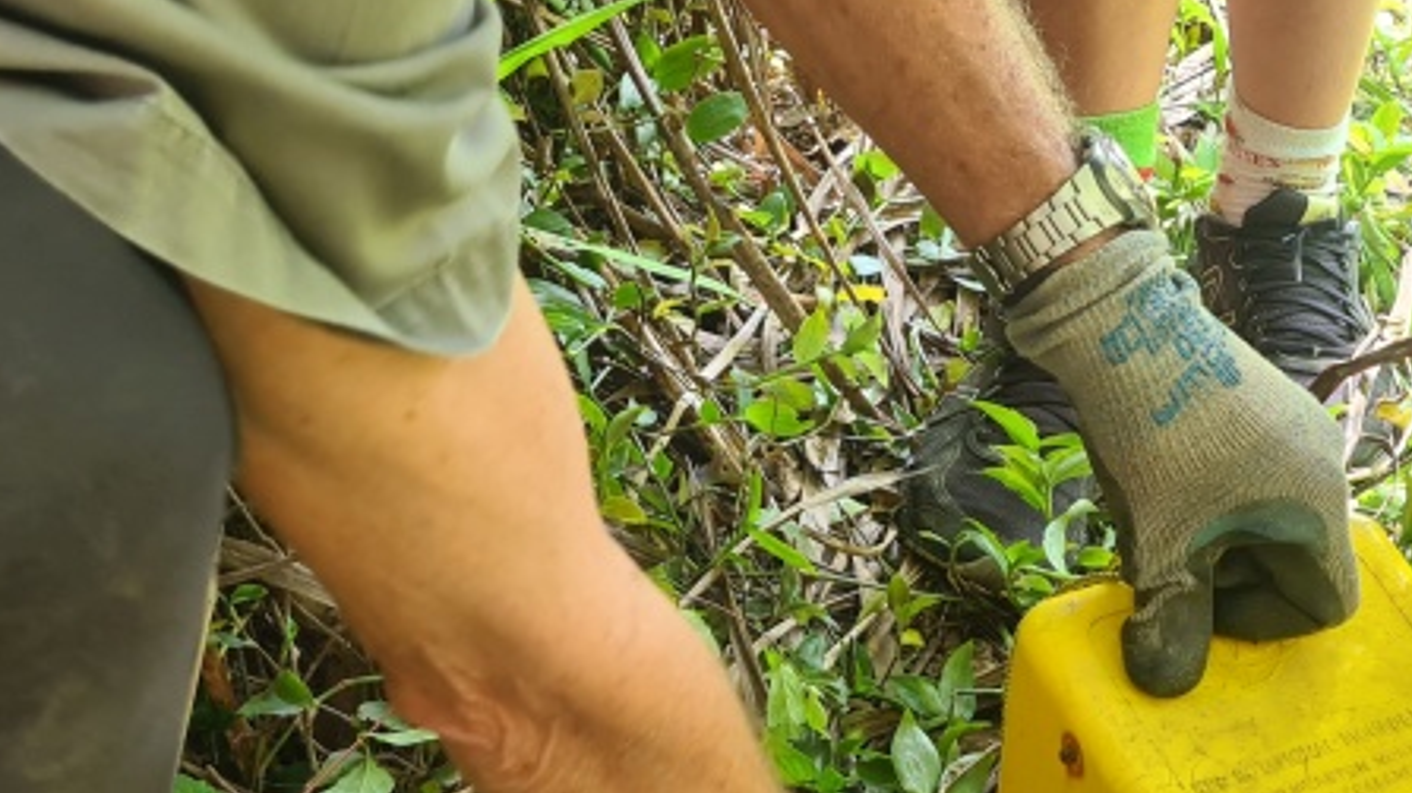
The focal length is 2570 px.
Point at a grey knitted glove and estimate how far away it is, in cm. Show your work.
Position in the image: (1192, 459)
Opposite edges: (1091, 251), (1280, 636)
Apparent size = sqrt((1280 - 1091)^2 + (636 - 251)^2) = 429 px
Physical size: about 16.2 cm
Depth = focal length * physical size / apparent size = 2570 * 16.2 / 429 = 97.0 cm
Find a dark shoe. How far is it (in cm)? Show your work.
Position in the image: (1303, 308)
Opposite edges: (1246, 213), (1397, 456)
Apparent size = sqrt((1397 - 1246)^2 + (456 - 213)^2) = 286 px
Physical size: about 15.7 cm
Depth = focal length * physical size / apparent size = 2570 * 15.7 / 286 = 141.1 cm
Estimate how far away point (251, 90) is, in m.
0.625
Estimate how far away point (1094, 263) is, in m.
0.985
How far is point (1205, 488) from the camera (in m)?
0.958
